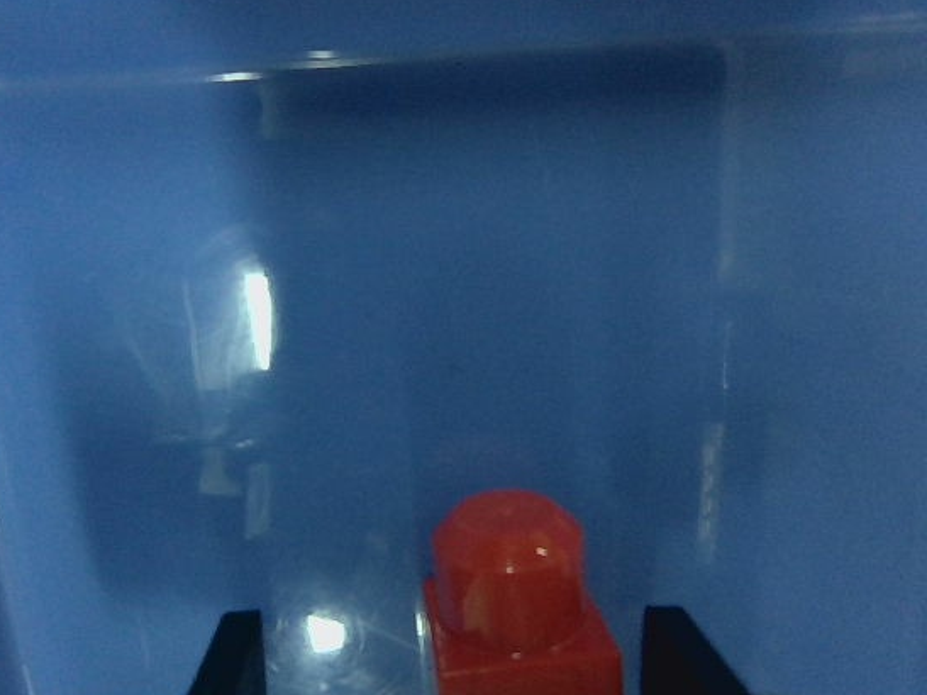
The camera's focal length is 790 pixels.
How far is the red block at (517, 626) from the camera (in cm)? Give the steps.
Real size: about 3.7 cm
Edge pixels: (426, 629), (605, 625)
Size in the image = sqrt((605 - 426)^2 + (629 - 625)^2) = 179 px
Distance = focal length * real size / size in the image = 790 * 3.7 / 179 = 16.3 cm
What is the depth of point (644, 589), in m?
0.19
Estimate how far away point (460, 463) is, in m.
0.18
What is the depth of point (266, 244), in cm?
16.3
